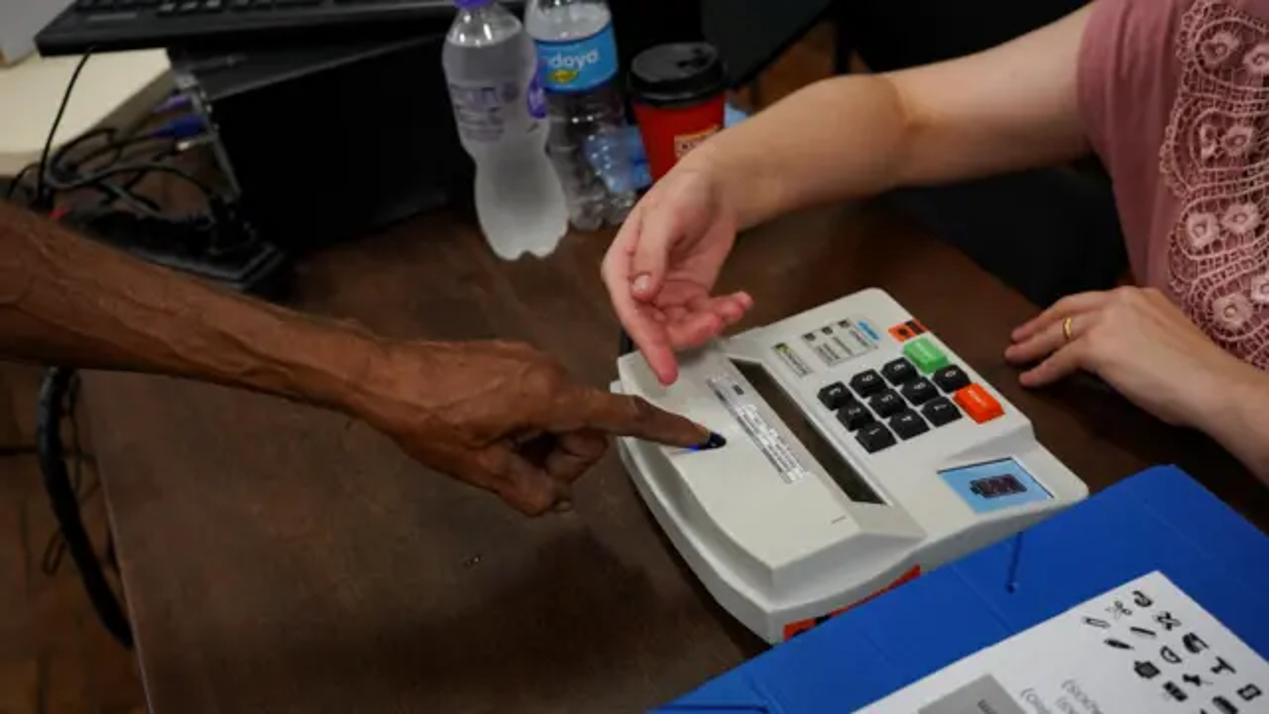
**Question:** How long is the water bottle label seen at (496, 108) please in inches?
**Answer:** around 2.4 in

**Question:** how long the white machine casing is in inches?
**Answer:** around 9.8 in

